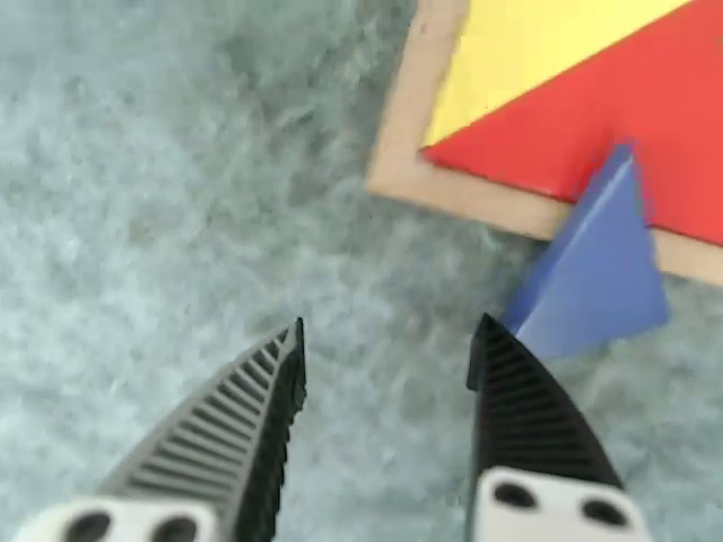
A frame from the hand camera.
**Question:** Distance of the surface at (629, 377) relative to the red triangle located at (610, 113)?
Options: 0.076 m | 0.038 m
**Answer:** 0.076 m

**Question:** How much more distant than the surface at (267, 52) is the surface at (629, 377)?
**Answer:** 0.028 m

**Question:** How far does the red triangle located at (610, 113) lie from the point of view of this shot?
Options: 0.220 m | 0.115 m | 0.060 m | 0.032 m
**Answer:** 0.115 m

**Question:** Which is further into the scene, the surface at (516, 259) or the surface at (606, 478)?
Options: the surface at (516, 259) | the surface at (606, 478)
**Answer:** the surface at (516, 259)

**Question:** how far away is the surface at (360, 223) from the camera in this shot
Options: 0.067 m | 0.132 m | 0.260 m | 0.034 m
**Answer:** 0.132 m

